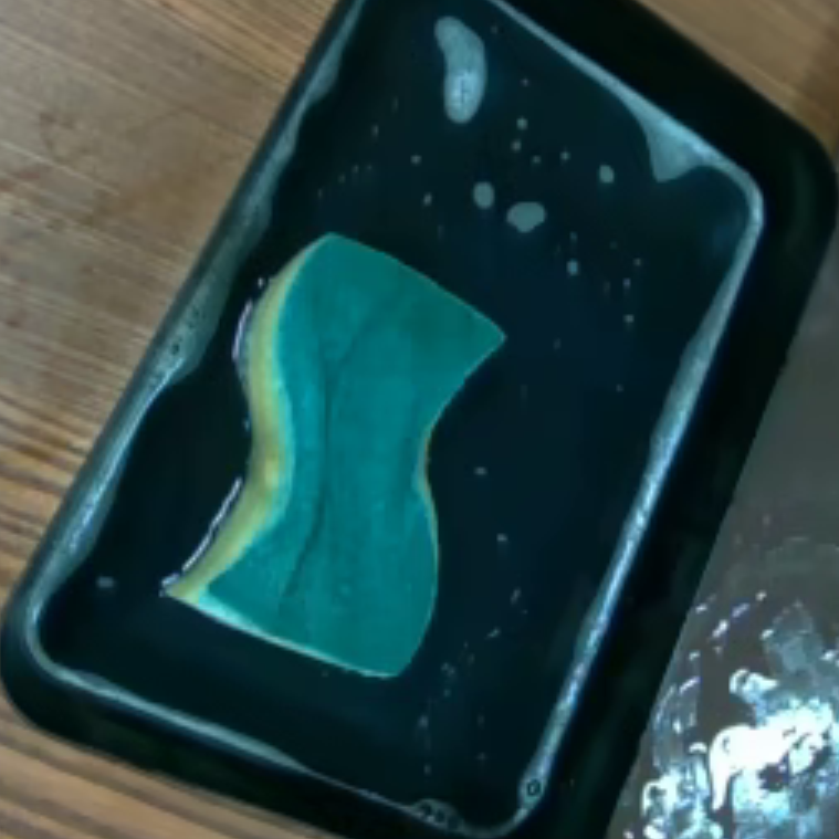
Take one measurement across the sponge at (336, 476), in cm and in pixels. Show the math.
Real size ≈ 12.0 cm
Edge pixels: (285, 644), (402, 264)
Apparent size = √((402 - 285)² + (644 - 264)²) = 398 px
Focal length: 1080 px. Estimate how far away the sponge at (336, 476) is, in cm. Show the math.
Distance from the camera = focal length · real size / apparent size = 1080 · 12.0 / 398 = 32.6 cm
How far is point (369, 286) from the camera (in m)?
0.33
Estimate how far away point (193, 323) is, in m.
0.32
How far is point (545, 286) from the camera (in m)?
0.37
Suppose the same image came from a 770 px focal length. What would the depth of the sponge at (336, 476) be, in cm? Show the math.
Distance from the camera = focal length · real size / apparent size = 770 · 12.0 / 398 = 23.2 cm
